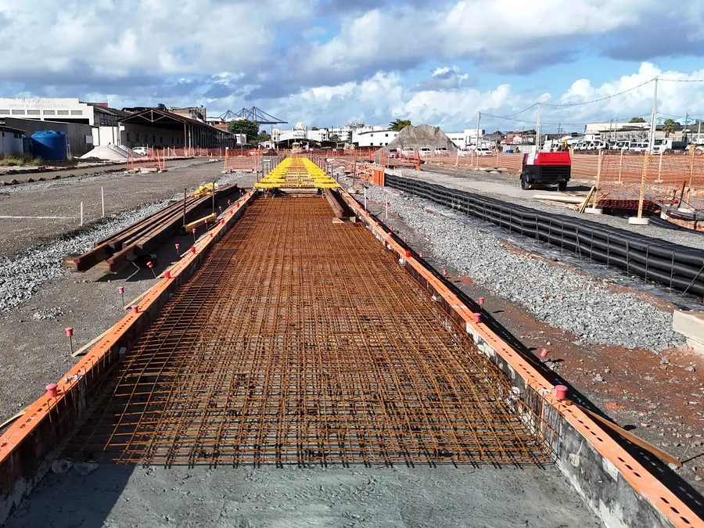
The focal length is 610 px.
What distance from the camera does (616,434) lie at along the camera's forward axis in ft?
14.2

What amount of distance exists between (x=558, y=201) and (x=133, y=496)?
20.1 m

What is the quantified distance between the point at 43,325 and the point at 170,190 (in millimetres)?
19142

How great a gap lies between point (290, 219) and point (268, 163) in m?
23.5

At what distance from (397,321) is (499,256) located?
4.72 m

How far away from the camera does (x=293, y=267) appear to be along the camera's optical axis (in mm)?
9507

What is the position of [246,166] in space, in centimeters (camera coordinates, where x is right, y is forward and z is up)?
(-732, 4183, 679)

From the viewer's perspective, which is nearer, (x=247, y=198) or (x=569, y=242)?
(x=569, y=242)

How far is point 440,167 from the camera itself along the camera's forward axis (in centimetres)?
5003

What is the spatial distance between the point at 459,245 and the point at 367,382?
7.50 metres

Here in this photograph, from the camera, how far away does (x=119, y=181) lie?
29333 mm

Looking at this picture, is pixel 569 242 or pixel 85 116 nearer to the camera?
pixel 569 242

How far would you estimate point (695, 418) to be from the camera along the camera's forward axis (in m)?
4.59

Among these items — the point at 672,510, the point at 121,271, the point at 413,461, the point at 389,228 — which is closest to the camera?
the point at 672,510

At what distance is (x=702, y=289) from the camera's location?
8.04 meters

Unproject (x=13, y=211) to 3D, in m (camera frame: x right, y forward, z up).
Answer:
(-9.44, 16.41, 1.47)

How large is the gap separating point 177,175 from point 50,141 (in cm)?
2182

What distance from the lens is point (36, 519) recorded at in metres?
3.16

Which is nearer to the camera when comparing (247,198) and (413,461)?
(413,461)

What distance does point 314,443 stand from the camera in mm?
4067

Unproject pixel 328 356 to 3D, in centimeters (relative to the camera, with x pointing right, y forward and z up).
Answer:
(-22, 565, -86)

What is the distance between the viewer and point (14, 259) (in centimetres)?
983

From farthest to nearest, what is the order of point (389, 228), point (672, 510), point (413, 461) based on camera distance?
point (389, 228) > point (413, 461) > point (672, 510)
